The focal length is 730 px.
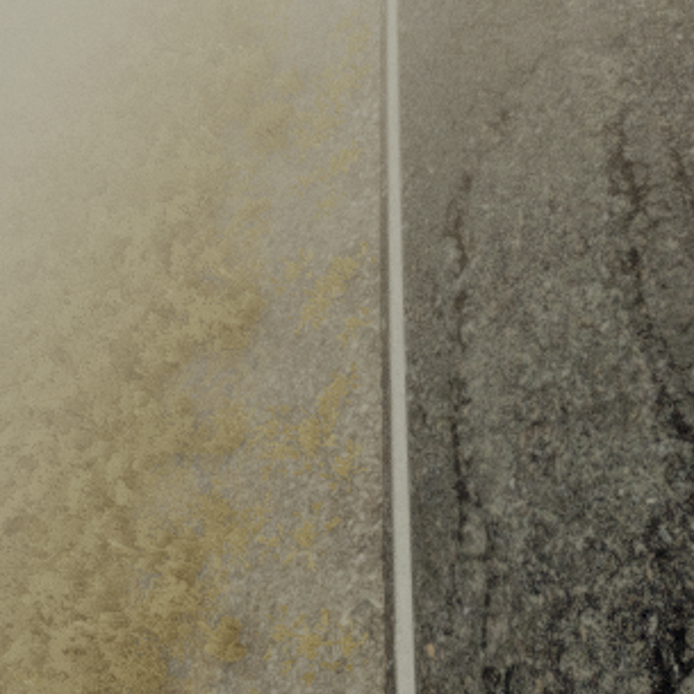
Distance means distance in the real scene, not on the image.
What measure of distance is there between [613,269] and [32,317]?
1005cm

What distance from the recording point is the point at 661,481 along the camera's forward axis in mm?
5173

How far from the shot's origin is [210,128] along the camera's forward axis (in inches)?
492

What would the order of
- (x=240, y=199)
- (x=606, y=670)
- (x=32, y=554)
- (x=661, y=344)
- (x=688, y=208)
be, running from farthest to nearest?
(x=240, y=199) > (x=32, y=554) > (x=688, y=208) > (x=661, y=344) > (x=606, y=670)

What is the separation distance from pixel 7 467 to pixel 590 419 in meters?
8.98

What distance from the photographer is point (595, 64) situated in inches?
304

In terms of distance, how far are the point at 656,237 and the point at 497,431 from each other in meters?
2.10

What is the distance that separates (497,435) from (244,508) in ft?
9.73

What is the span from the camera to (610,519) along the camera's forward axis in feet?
17.2

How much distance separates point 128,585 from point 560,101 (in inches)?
280

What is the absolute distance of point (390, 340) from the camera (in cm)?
753

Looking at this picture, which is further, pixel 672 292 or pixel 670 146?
pixel 670 146

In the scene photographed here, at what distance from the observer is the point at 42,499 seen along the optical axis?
32.5ft

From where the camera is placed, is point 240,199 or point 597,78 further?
point 240,199

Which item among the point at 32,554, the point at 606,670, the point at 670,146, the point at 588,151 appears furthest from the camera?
the point at 32,554

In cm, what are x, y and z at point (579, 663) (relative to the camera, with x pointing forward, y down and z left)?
(487, 216, -157)

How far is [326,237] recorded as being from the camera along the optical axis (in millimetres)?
9269

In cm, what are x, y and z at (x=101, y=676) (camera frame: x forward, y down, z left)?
(673, 316, 235)

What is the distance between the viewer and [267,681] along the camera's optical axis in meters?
6.41

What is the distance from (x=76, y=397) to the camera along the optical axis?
33.7 ft

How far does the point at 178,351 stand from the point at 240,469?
229cm

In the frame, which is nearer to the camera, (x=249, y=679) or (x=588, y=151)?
(x=249, y=679)

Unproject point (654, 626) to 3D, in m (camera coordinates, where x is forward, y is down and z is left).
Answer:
(4.71, 1.85, -2.01)
